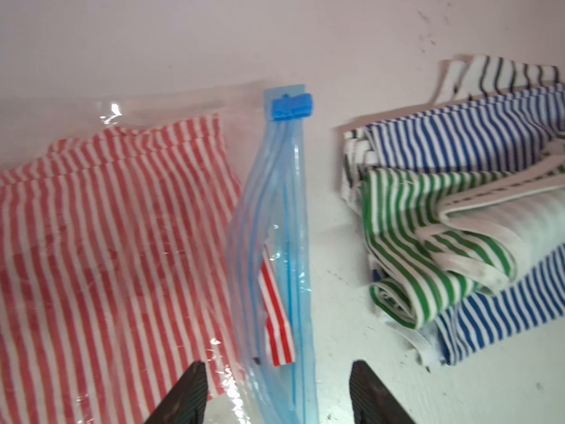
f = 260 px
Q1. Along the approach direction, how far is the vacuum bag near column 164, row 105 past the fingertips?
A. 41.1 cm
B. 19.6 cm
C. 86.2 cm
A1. B.

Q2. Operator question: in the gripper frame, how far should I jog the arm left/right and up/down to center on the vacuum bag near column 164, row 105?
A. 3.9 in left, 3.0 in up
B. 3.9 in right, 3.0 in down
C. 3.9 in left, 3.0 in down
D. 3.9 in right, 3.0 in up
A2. A.

